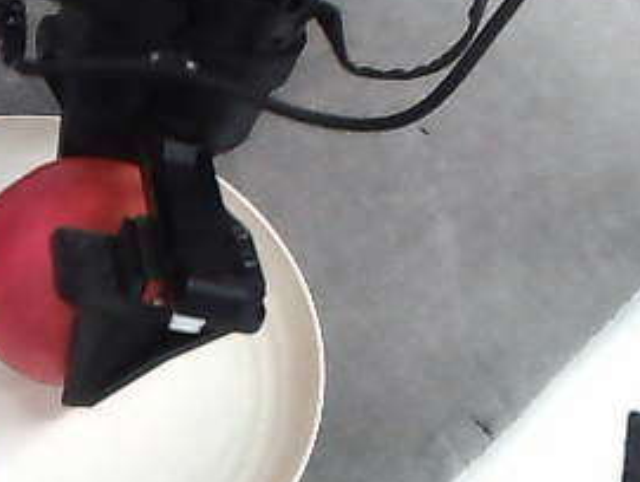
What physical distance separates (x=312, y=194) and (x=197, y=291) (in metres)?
0.206

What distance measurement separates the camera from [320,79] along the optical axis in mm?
536

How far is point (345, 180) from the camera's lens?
19.80 inches

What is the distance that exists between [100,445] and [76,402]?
0.183 ft

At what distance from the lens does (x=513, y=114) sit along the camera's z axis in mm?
565

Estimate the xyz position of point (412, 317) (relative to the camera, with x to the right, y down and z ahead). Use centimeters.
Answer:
(4.0, 3.3, 46.8)

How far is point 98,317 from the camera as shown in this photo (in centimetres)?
29.9

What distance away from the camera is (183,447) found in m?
0.394

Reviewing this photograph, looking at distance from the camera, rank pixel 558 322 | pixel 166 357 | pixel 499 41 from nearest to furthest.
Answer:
1. pixel 166 357
2. pixel 558 322
3. pixel 499 41

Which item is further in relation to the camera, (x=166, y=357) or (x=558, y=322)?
(x=558, y=322)

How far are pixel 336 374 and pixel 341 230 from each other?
74mm

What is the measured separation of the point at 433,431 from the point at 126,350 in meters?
0.167

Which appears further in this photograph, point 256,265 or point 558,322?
point 558,322

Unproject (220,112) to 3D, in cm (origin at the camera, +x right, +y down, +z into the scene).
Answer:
(-2.9, -3.7, 30.8)

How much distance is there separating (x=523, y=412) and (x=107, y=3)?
26.7 centimetres

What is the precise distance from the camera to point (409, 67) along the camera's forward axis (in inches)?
22.08

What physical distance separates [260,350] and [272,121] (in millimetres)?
134

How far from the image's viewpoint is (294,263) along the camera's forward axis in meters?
0.466

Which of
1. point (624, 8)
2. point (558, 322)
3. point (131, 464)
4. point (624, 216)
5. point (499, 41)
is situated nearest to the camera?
point (131, 464)

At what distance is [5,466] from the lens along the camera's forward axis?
371mm

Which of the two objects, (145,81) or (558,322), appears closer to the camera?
(145,81)

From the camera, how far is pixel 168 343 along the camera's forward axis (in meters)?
0.314

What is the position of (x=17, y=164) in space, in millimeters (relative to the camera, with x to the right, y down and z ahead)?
(-123, -31, 433)
